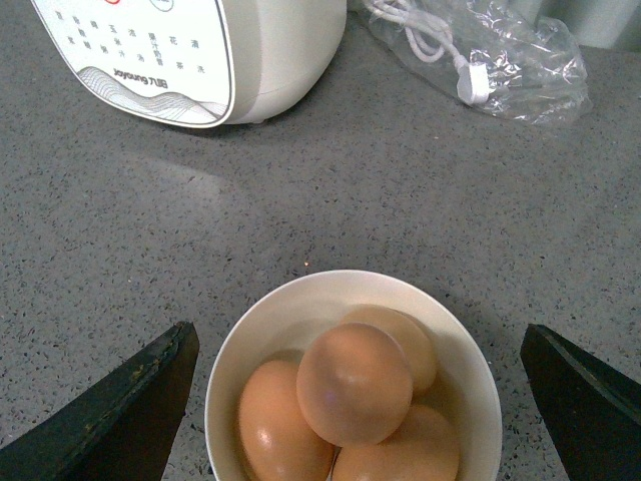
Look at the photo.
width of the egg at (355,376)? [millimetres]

That'd be about 41 millimetres.

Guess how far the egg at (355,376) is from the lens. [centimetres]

I'd estimate 12.8 centimetres.

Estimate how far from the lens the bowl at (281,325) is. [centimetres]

I'd estimate 19.6 centimetres.

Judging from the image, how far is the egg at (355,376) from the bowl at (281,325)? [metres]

My estimate is 0.074 metres.

